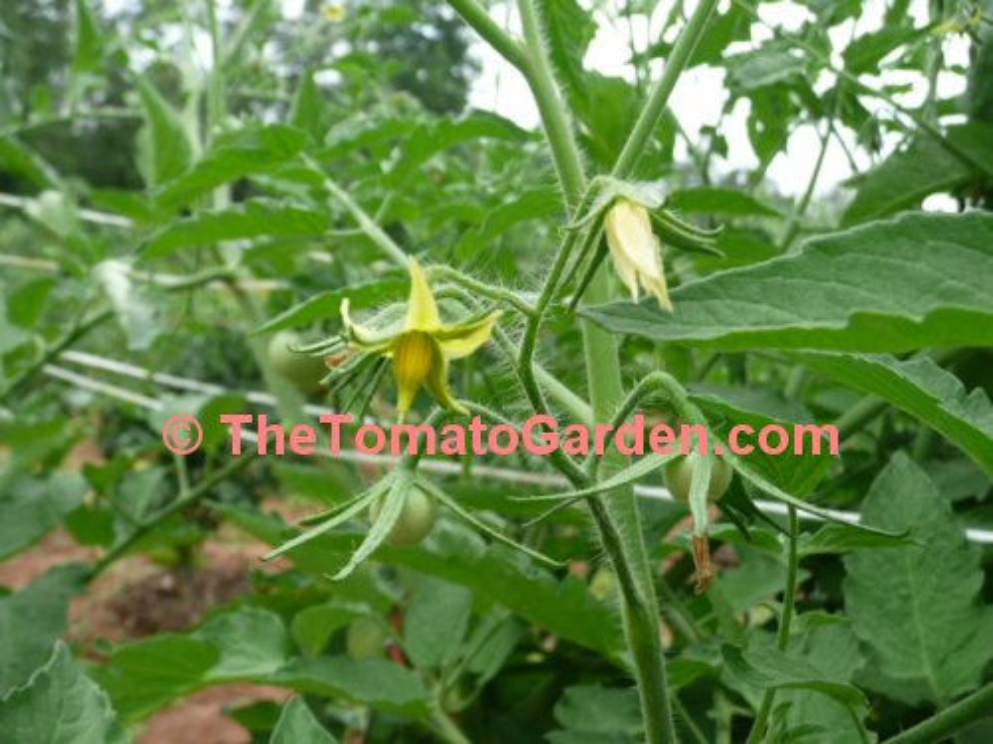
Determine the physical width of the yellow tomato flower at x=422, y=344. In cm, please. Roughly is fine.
Around 2 cm, I'd say.
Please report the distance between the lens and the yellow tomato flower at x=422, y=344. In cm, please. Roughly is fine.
Close to 28 cm.
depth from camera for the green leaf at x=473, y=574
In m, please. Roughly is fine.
It's roughly 0.41 m from the lens.
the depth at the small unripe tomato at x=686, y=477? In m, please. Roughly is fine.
Its depth is about 0.31 m.
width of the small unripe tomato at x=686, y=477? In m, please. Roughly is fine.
Around 0.01 m across.
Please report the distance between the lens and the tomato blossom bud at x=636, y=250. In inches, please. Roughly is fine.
Its depth is about 11 in.
